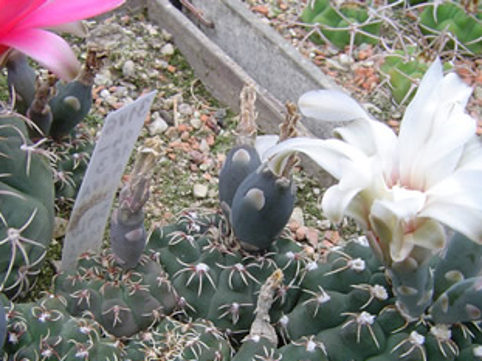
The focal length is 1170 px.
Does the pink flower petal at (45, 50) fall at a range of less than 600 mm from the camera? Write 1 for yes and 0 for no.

1

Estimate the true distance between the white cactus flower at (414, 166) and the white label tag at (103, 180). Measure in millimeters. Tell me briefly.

Roughly 103 mm.

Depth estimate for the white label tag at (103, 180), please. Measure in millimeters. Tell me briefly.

Its depth is about 365 mm.

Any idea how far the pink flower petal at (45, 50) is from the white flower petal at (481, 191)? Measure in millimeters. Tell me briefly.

Estimated: 119 mm.

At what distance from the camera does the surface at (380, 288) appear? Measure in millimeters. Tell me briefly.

About 343 mm.

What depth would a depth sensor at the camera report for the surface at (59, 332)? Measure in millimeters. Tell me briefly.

Around 337 mm.

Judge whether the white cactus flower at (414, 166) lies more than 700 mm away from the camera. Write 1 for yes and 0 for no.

0

